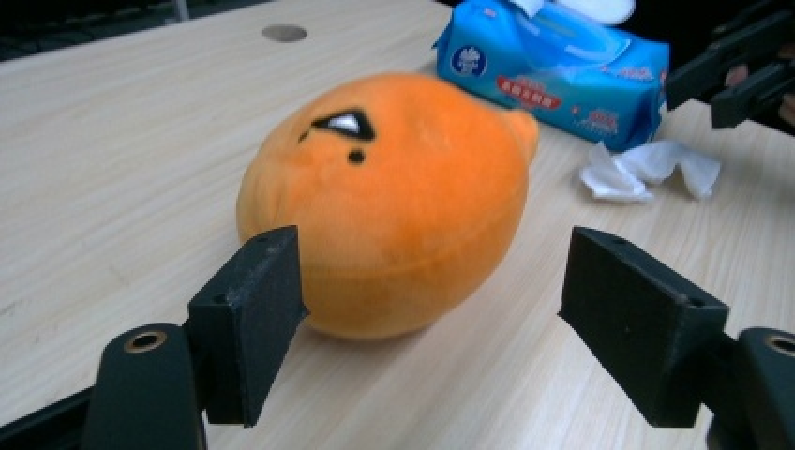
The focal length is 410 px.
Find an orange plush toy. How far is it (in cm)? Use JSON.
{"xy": [390, 167], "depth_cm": 14.4}
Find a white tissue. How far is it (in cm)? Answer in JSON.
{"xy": [617, 175], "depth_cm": 28.9}
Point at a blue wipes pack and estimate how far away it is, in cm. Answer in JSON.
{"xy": [537, 59], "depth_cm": 34.8}
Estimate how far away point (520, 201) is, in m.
0.18
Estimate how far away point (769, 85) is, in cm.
24.9
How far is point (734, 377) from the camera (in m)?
0.06
